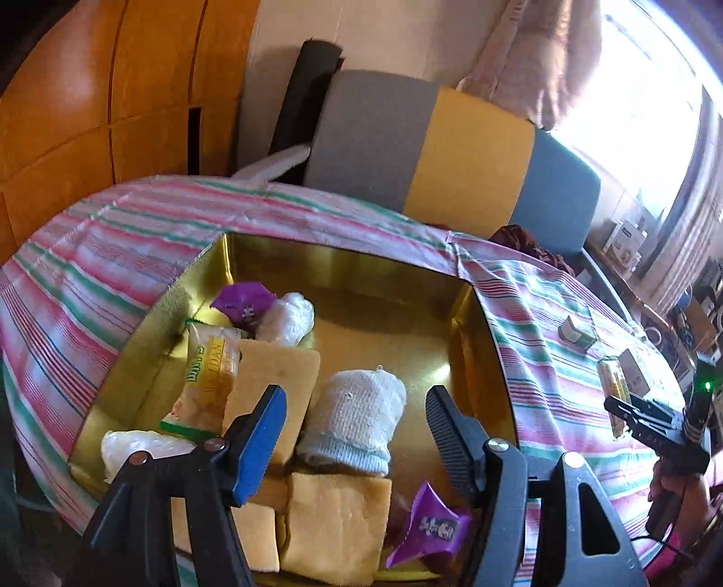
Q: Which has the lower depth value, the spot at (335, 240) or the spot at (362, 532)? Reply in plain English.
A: Comparing the spot at (335, 240) with the spot at (362, 532), the nearer to the camera is the spot at (362, 532).
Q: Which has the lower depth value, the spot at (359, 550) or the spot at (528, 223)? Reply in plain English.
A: Comparing the spot at (359, 550) with the spot at (528, 223), the nearer to the camera is the spot at (359, 550).
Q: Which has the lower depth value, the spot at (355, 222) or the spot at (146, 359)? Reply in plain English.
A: Comparing the spot at (355, 222) with the spot at (146, 359), the nearer to the camera is the spot at (146, 359).
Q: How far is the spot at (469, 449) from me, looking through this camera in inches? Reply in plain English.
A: From where the picture was taken, the spot at (469, 449) is about 2.9 inches away.
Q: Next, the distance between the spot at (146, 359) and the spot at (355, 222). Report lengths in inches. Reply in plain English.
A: The distance of the spot at (146, 359) from the spot at (355, 222) is about 14.2 inches.
